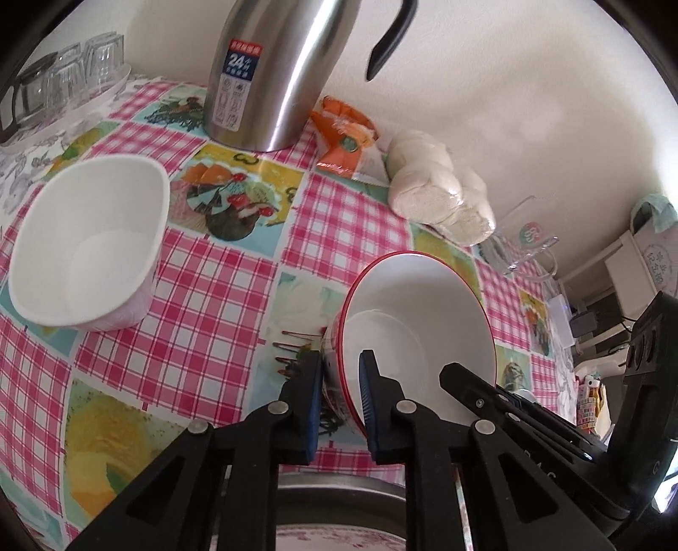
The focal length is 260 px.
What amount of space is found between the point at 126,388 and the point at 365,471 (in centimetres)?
17.1

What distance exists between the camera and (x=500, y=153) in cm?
34.0

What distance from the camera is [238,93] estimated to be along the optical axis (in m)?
0.17

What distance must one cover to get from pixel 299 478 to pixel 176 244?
17.2 cm

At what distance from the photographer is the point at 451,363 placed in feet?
0.50

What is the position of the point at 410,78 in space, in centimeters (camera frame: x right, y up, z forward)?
(10.5, 30.7, 27.1)

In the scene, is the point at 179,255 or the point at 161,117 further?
the point at 161,117

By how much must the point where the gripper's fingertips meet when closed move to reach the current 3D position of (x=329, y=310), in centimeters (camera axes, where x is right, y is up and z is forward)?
(-0.6, 2.1, 6.7)

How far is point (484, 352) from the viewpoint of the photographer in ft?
0.50

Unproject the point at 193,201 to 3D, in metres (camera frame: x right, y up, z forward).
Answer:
(-0.121, 0.074, 0.183)

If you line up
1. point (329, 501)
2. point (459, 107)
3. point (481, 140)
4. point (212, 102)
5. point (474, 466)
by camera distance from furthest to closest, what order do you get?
point (481, 140) → point (459, 107) → point (212, 102) → point (329, 501) → point (474, 466)

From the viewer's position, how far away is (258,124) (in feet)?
0.69

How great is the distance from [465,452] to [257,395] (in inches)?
4.96

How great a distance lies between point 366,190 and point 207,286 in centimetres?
20.4

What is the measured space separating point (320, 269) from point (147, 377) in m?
0.15

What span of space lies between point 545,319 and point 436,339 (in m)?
0.38

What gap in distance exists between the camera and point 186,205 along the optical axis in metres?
0.18

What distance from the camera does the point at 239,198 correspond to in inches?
8.03

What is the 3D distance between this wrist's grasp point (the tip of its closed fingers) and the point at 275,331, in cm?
6.0

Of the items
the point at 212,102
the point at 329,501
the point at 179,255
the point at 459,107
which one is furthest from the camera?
the point at 459,107

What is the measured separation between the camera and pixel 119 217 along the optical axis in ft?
0.45

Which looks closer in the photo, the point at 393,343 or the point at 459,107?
the point at 393,343

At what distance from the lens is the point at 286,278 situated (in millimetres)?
193

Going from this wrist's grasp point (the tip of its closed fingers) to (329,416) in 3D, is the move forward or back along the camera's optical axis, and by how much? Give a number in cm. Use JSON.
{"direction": "forward", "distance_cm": 3.2}

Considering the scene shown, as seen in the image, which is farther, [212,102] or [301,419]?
[212,102]

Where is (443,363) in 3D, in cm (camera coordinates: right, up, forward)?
(7.6, -5.2, 17.2)

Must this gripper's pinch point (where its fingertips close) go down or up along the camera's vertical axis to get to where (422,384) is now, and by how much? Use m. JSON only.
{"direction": "down", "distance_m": 0.034}
